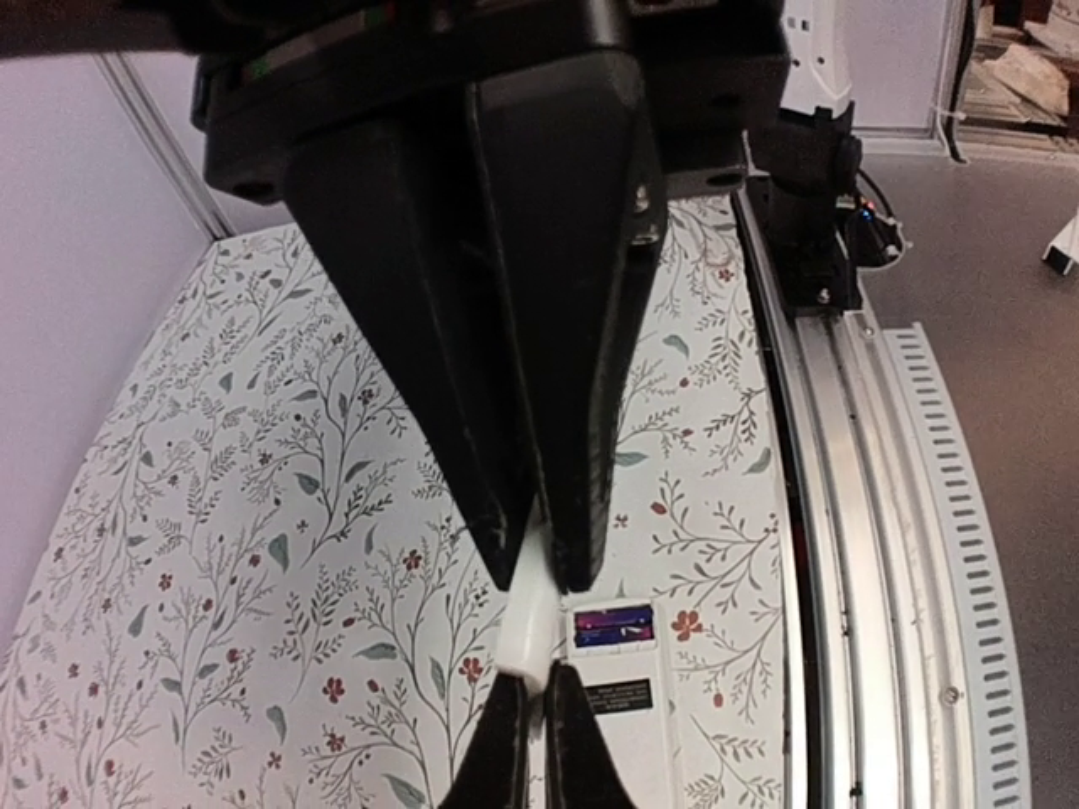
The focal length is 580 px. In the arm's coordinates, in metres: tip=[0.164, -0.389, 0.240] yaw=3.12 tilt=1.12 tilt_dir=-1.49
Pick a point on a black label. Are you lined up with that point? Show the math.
Black label: at (612, 698)
Spot straight below the gripper: (536, 687)
Gap right in the picture ~ -0.003 m
Gap up in the picture ~ 0.028 m
Picture right, in the arm's axes = (cos(yaw), sin(yaw)) = (cos(3.12), sin(3.12)) = (-1.000, 0.022)
Picture up, in the arm's axes = (-sin(yaw), cos(yaw)) = (-0.022, -1.000)
Move = gap right * picture right + gap up * picture up = -0.003 * (-1.000, 0.022) + 0.028 * (-0.022, -1.000) = (0.002, -0.028) m
Target = tip + move = (0.164, -0.389) + (0.002, -0.028) = (0.166, -0.417) m
Length of the move = sqrt(0.002**2 + (-0.028)**2) = 0.028 m
Lined up (within 0.02 m)? 0.028 >= 0.02, so no
